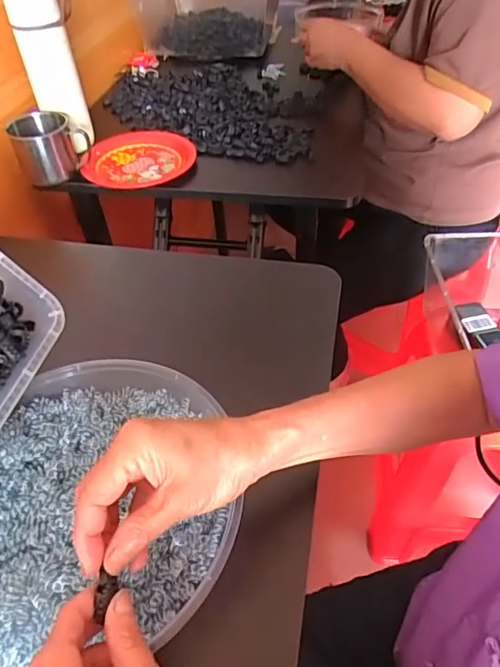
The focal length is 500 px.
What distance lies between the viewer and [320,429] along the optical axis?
324mm

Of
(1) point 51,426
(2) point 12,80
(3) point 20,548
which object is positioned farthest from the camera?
(2) point 12,80

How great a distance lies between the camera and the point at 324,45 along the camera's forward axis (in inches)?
33.07

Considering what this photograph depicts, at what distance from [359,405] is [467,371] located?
0.10 metres

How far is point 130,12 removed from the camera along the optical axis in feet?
3.59

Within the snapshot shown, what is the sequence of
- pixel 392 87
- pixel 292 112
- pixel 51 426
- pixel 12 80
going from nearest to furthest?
pixel 51 426
pixel 12 80
pixel 392 87
pixel 292 112

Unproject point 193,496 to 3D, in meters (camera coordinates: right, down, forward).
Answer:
(-0.032, 0.091, 0.281)

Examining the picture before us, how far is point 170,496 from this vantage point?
10.98 inches

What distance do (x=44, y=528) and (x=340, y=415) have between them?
22.4 cm

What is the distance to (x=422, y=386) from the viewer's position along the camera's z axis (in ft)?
1.17

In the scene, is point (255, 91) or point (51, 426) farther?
point (255, 91)

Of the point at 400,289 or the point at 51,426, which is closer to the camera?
the point at 51,426

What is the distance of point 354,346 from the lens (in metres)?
1.26

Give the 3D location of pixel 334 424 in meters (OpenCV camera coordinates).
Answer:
(0.056, 0.060, 0.331)

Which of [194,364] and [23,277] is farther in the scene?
[194,364]

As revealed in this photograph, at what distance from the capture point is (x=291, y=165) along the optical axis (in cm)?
77.7

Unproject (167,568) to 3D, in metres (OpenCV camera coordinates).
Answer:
(-0.055, 0.157, 0.337)

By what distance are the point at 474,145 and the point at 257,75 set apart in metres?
0.46

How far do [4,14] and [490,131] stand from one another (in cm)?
75.1

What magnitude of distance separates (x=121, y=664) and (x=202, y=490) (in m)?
0.09

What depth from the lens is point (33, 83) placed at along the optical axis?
0.74 metres

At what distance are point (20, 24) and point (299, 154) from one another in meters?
0.42

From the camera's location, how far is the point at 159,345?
614 millimetres
